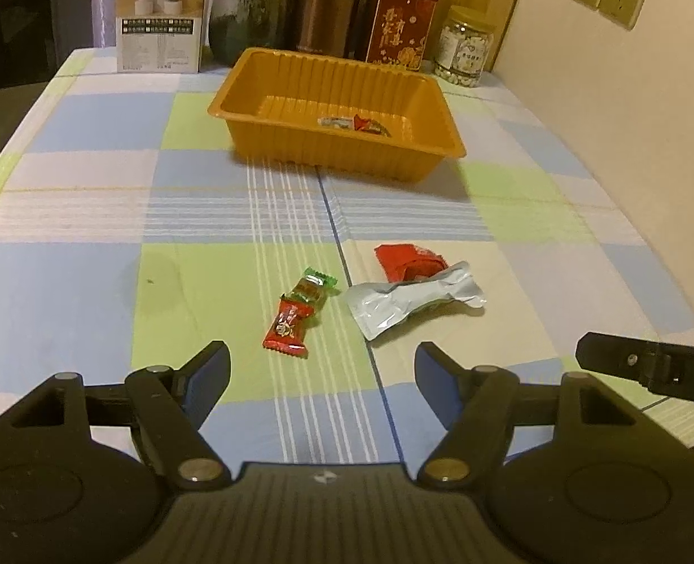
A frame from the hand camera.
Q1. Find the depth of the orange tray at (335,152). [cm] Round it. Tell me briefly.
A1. The orange tray at (335,152) lies at roughly 43 cm from the camera.

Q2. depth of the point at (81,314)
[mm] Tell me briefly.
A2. The point at (81,314) appears at a camera distance of 280 mm.

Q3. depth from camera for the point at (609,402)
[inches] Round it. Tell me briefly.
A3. The estimated depth of the point at (609,402) from the camera is 3 in.

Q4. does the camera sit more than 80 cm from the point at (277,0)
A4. no

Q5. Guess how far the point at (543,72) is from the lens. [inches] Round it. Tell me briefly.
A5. The z-distance from the camera to the point at (543,72) is 27 in.

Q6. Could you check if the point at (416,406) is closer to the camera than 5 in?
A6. no

